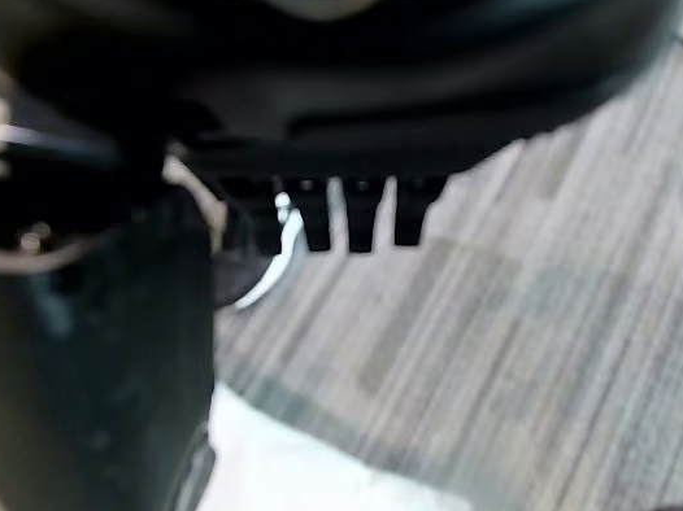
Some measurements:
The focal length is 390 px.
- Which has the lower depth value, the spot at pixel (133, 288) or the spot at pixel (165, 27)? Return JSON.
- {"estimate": "spot at pixel (165, 27)"}
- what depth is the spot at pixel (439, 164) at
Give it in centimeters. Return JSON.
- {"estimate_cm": 7.6}
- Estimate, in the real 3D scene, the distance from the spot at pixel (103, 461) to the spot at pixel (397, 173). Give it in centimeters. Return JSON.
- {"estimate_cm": 8.1}
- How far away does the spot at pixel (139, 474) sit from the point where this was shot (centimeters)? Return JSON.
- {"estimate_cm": 8.5}
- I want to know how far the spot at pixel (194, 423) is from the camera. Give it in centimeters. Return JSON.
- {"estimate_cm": 9.6}
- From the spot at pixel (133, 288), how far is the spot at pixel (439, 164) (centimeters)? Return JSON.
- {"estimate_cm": 6.2}
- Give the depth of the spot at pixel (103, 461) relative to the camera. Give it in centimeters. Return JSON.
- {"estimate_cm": 7.8}
